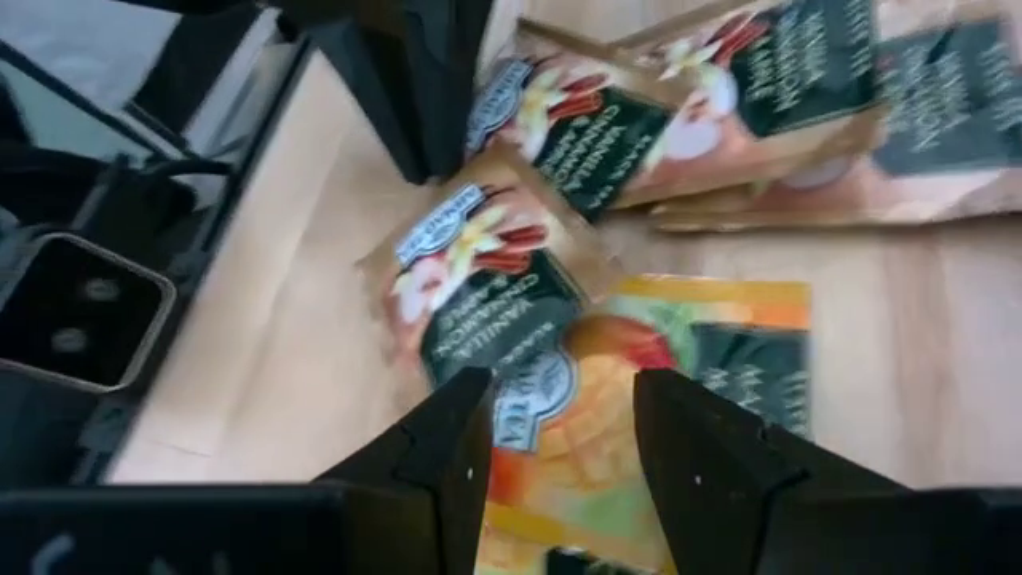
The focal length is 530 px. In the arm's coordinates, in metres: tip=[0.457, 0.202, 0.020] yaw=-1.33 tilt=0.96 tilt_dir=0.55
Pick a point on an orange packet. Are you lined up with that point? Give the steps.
Orange packet: at (602, 417)
Where the gripper would land if lowered straight down: (578, 391)
Offset right in the picture ≈ 0.005 m
Offset up in the picture ≈ -0.006 m
Picture right, in the arm's axes = (cos(yaw), sin(yaw)) = (cos(-1.33), sin(-1.33)) = (0.238, -0.971)
Picture up, in the arm's axes = (-sin(yaw), cos(yaw)) = (0.971, 0.238)
Move = offset right · picture right + offset up · picture up = 0.005 · (0.238, -0.971) + (-0.006) · (0.971, 0.238) = (-0.005, -0.006) m
Target = tip + move = (0.457, 0.202) + (-0.005, -0.006) = (0.452, 0.196) m
Distance to move = √((-0.005)² + (-0.006)²) = 0.008 m
Lined up (within 0.02 m)? 0.008 < 0.02, so yes
